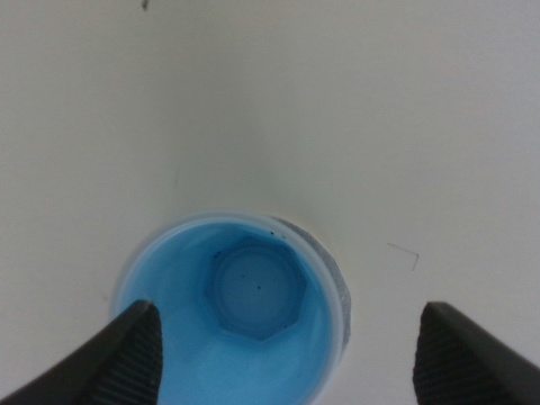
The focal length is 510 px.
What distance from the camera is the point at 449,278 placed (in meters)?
0.230

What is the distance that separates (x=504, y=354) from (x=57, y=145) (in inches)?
8.41

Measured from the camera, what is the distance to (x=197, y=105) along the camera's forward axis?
23.1 cm

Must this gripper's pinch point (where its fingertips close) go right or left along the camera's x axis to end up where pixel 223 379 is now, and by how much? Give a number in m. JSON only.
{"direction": "left", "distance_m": 0.025}

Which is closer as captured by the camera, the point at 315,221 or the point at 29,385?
the point at 29,385

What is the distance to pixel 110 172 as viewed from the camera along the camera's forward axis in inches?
9.36

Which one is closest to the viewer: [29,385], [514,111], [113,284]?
[29,385]

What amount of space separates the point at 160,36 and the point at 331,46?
78 millimetres

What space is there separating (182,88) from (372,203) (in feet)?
0.328

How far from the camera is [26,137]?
243 mm

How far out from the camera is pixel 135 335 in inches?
3.85

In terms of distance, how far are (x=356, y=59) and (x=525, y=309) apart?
132 millimetres

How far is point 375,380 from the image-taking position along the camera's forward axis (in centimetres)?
23.3

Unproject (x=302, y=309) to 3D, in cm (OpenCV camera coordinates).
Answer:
(1.4, 4.9, 23.0)

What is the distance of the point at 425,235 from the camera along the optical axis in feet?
0.747

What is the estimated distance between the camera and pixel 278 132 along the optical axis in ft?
0.743

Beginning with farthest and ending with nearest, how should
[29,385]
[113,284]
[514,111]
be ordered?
[113,284] > [514,111] > [29,385]

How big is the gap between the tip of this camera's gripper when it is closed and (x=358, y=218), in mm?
113

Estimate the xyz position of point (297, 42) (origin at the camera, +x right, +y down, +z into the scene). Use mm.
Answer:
(12, -70, 224)

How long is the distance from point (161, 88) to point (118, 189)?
0.051 m

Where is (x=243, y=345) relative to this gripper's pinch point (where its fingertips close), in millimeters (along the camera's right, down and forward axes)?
(-16, 33, 109)

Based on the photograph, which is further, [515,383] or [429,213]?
[429,213]

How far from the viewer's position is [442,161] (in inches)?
8.68

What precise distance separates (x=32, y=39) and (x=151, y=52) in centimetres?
6.0

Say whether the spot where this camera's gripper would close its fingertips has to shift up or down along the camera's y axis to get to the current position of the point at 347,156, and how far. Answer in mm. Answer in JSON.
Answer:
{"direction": "up", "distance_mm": 51}

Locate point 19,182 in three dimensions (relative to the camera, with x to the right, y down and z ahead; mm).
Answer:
(-121, -9, 244)

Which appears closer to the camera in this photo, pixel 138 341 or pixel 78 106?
pixel 138 341
